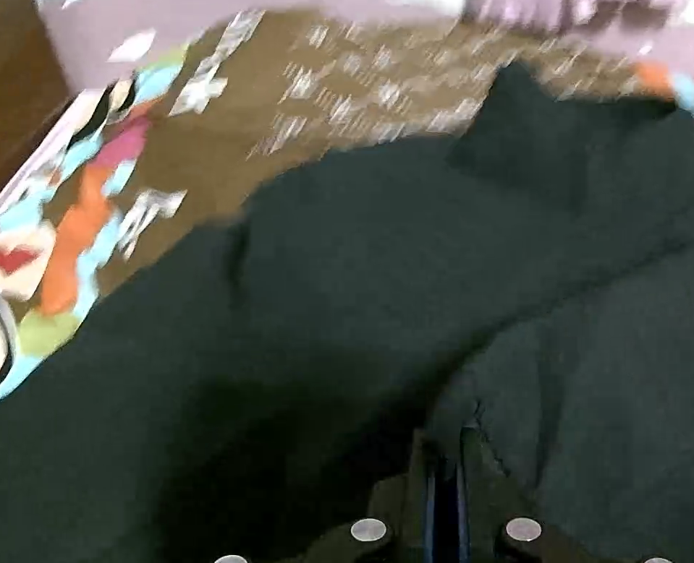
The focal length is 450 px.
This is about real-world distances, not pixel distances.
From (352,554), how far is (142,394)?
0.128m

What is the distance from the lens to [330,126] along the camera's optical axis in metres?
0.463

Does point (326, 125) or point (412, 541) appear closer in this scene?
point (412, 541)

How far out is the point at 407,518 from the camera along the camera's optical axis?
80mm

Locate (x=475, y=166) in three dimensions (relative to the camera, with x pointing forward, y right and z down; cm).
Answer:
(26.7, 7.9, -7.5)

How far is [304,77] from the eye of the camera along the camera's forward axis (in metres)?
0.500

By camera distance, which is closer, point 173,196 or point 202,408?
point 202,408

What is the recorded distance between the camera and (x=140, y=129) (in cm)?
53.9

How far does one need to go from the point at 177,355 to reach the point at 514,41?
2.509 ft

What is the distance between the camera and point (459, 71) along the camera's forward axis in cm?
57.1

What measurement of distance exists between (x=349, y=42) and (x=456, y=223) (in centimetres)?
42.8

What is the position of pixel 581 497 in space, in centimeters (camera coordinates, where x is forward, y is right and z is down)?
(13.6, 8.7, 8.3)

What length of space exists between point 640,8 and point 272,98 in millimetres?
768

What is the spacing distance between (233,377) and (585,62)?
74.0cm

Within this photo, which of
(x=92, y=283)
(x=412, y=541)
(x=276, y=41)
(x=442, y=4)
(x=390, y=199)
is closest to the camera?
(x=412, y=541)

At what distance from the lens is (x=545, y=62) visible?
0.602m

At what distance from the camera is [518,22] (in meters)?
0.683

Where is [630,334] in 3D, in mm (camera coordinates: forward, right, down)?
(170, 128, 23)

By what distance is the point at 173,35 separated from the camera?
2.363 feet

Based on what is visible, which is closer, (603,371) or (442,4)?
(603,371)

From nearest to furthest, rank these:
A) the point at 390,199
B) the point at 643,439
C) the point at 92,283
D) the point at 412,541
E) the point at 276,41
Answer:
the point at 412,541 < the point at 643,439 < the point at 390,199 < the point at 92,283 < the point at 276,41

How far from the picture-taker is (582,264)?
21.3 centimetres

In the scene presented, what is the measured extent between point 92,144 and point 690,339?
73.8 centimetres
